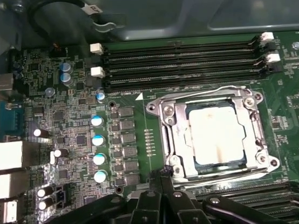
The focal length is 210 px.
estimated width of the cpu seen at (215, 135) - 4.4 cm.
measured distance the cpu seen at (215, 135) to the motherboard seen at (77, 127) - 11.1 cm.
